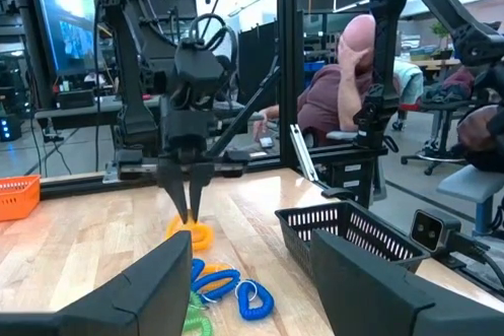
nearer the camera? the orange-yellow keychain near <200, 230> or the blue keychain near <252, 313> the blue keychain
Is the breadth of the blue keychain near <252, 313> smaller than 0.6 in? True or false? false
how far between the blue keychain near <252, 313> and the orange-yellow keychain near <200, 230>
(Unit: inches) 6.9 in
